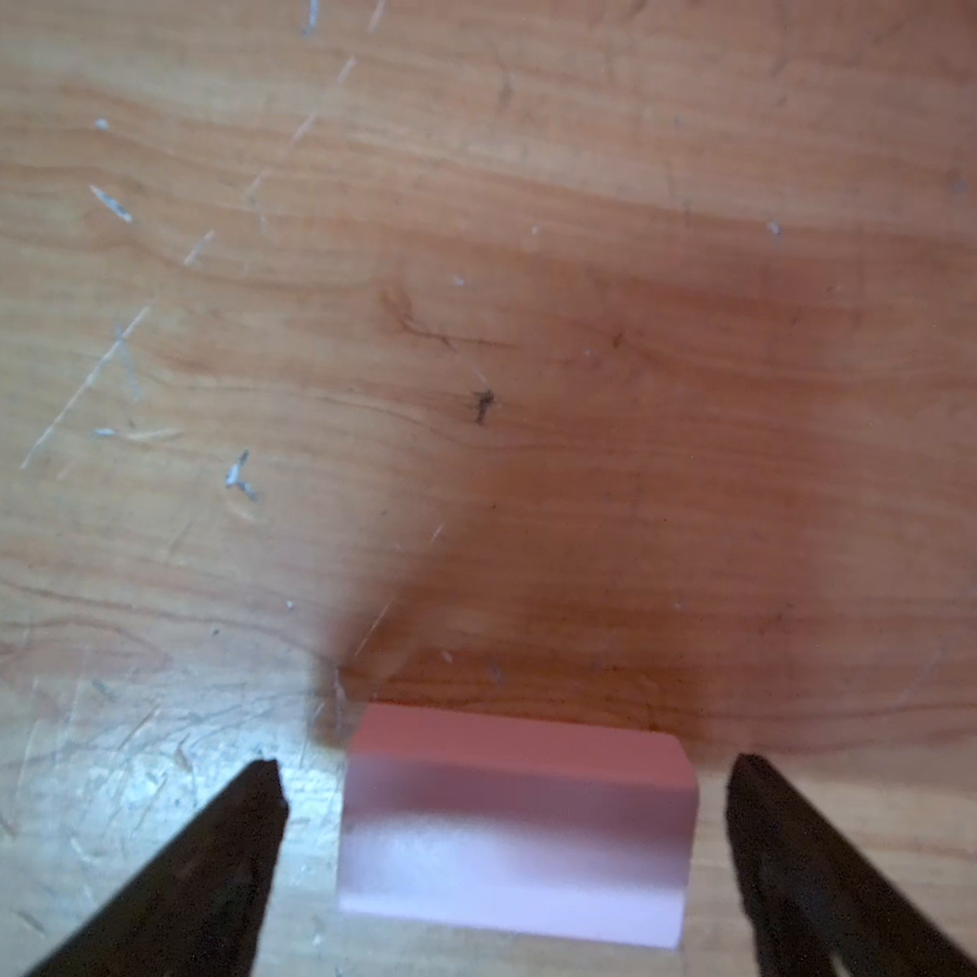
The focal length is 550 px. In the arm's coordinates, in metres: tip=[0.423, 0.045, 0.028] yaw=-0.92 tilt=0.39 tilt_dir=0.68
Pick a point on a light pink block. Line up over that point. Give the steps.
Light pink block: pixel (514, 836)
Spot straight below the gripper: (512, 792)
Error right in the image ≈ 0.001 m
Error up in the image ≈ -0.001 m
Image right, in the arm's axes = (cos(yaw), sin(yaw)) = (cos(-0.92), sin(-0.92)) = (0.606, -0.796)
Image up, in the arm's axes = (-sin(yaw), cos(yaw)) = (0.796, 0.606)
Move = error right × image right + error up × image up = 0.001 × (0.606, -0.796) + (-0.001) × (0.796, 0.606) = (0.000, -0.001) m
New position = tip + move = (0.423, 0.045) + (0.000, -0.001) = (0.423, 0.044) m
Distance to move = √(0.000² + (-0.001)²) = 0.001 m
Already lined up (within 0.02 m)? 0.001 < 0.02, so yes
